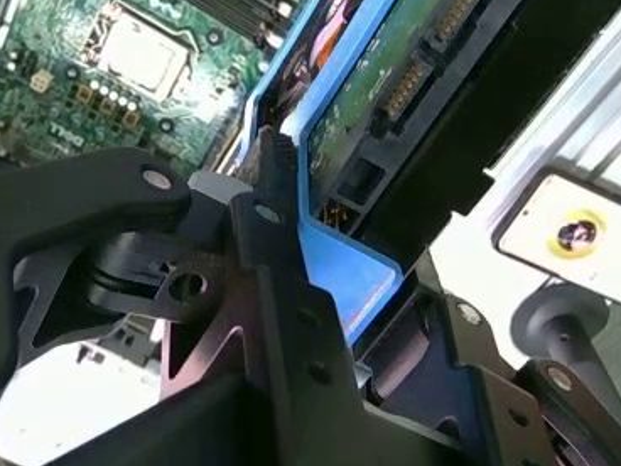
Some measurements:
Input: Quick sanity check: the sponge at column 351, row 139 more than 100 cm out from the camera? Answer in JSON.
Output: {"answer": null}
